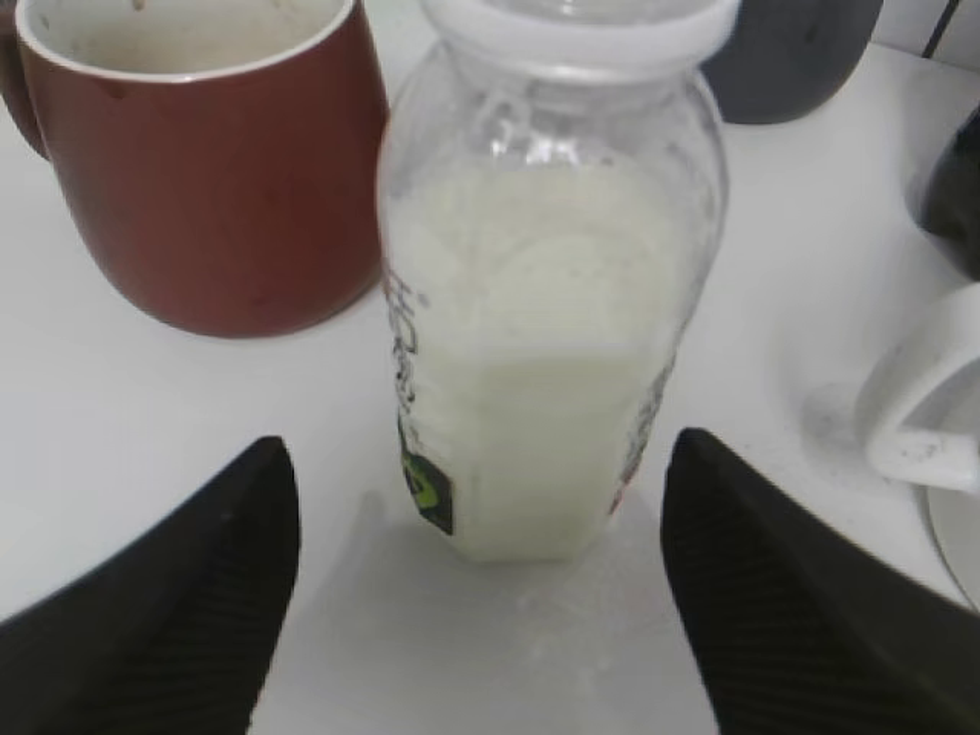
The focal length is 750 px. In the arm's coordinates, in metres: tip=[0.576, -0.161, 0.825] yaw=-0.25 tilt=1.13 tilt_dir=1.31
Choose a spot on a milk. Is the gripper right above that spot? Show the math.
Milk: pixel (545, 329)
Going straight down, the gripper lands at: (476, 625)
Error right in the image ≈ 0.007 m
Error up in the image ≈ 0.012 m
Image right, in the arm's axes = (cos(yaw), sin(yaw)) = (cos(-0.25), sin(-0.25)) = (0.969, -0.247)
Image up, in the arm's axes = (-sin(yaw), cos(yaw)) = (0.247, 0.969)
Move = error right · image right + error up · image up = 0.007 · (0.969, -0.247) + 0.012 · (0.247, 0.969) = (0.010, 0.010) m
Target = tip + move = (0.576, -0.161) + (0.010, 0.010) = (0.586, -0.151) m
Length of the move = √(0.010² + 0.010²) = 0.014 m
Lined up (within 0.02 m)? 0.014 < 0.02, so yes
